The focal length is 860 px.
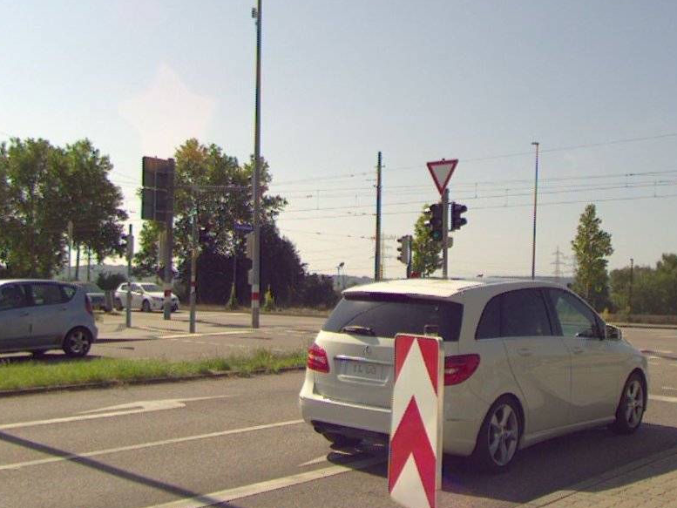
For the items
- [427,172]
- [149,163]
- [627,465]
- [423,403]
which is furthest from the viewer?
[149,163]

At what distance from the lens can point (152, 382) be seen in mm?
11668

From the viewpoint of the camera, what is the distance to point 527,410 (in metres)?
7.22

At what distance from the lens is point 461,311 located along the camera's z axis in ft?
22.2

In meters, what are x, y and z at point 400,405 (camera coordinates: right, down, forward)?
(0.30, 0.71, 4.18)

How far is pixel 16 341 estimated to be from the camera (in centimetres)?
1690

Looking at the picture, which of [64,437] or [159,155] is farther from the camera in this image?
[159,155]

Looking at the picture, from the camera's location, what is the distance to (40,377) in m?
10.8

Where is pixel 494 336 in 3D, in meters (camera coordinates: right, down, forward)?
(1.28, 0.66, 7.02)

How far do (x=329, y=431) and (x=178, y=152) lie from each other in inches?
2872

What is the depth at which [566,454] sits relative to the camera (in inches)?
293

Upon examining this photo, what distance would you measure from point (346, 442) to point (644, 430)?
3.30m

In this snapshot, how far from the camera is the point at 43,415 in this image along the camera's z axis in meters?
8.80

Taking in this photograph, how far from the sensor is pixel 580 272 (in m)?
61.4

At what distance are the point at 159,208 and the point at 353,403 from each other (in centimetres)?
2875

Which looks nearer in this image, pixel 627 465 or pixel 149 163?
pixel 627 465

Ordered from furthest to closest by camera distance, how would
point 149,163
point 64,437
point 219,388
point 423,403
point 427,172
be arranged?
point 149,163 > point 427,172 > point 219,388 > point 64,437 > point 423,403

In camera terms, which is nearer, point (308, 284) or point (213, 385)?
point (213, 385)

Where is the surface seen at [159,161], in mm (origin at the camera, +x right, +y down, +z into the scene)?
(-7194, -3554, 34613)

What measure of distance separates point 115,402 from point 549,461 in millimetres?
5108

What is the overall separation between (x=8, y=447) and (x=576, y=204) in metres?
58.7

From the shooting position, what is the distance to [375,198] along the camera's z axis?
69.0 m

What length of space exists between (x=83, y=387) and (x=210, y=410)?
2495mm
